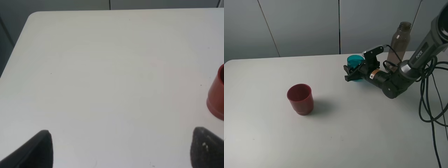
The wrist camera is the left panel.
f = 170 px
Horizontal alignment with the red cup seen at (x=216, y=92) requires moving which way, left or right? Right
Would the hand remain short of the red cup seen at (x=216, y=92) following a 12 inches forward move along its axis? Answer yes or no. No
